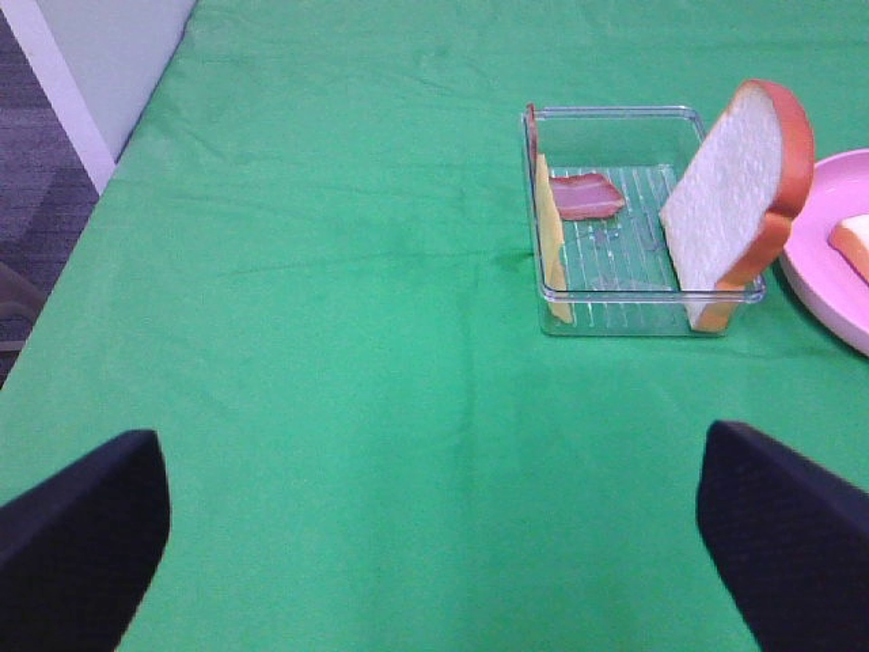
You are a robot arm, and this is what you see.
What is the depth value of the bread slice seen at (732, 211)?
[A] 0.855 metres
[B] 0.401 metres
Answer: [B] 0.401 metres
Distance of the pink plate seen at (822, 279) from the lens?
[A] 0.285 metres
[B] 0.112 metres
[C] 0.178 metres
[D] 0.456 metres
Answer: [D] 0.456 metres
